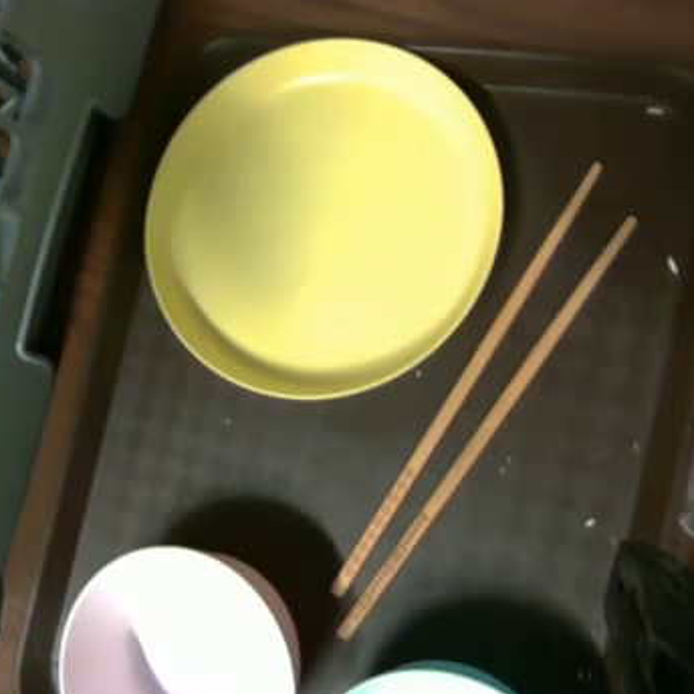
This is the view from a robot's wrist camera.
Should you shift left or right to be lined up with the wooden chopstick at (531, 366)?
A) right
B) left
A
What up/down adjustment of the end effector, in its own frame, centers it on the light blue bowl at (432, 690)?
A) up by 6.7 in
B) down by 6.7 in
B
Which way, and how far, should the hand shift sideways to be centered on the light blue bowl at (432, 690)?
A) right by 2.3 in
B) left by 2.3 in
A
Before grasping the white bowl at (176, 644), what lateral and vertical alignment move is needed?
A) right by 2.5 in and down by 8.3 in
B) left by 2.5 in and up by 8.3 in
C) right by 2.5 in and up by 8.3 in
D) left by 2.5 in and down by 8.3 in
D
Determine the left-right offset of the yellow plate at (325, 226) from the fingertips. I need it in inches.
right by 0.6 in
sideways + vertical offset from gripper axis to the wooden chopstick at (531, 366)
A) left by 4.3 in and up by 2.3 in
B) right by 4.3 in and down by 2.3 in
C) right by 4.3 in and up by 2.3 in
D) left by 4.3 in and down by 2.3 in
B
